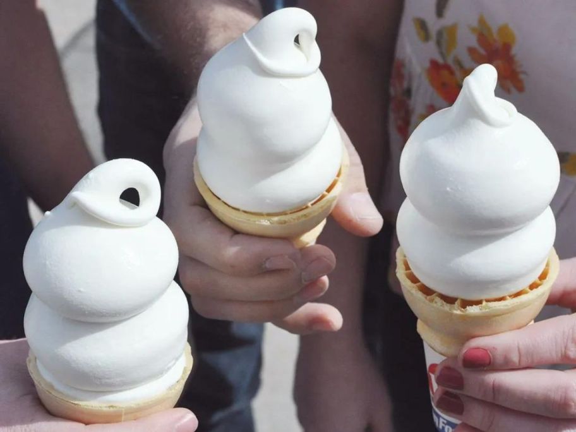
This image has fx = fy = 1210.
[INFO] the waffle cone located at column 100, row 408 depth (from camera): 435 mm
